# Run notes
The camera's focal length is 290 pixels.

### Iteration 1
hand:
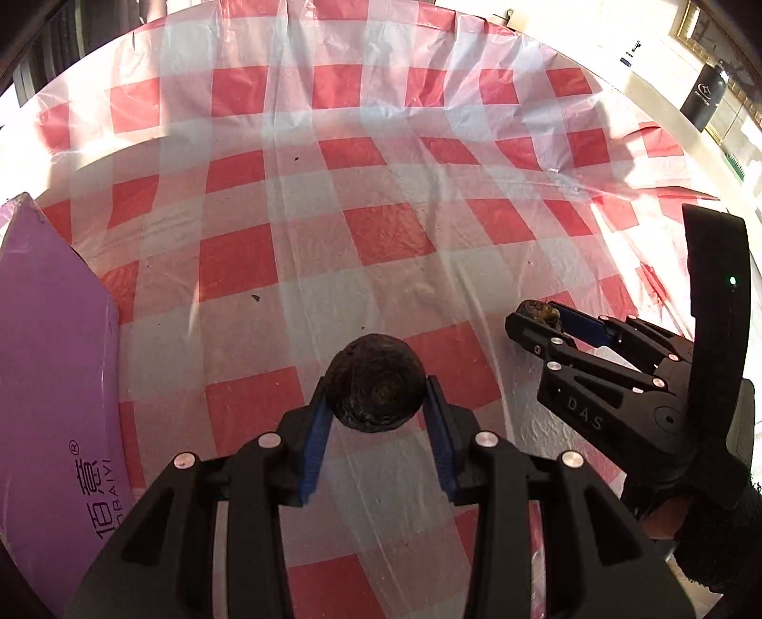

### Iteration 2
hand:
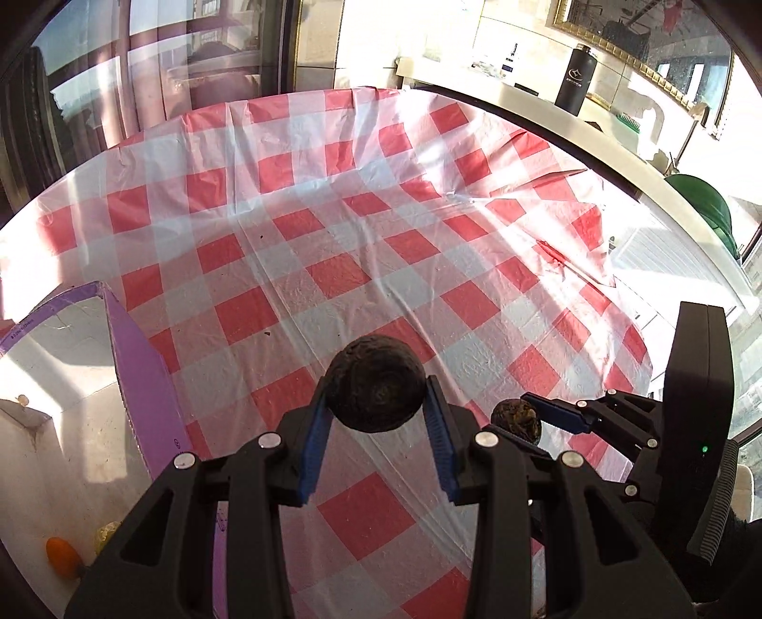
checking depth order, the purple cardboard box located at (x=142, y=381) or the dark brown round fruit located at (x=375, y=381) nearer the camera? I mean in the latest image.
the dark brown round fruit
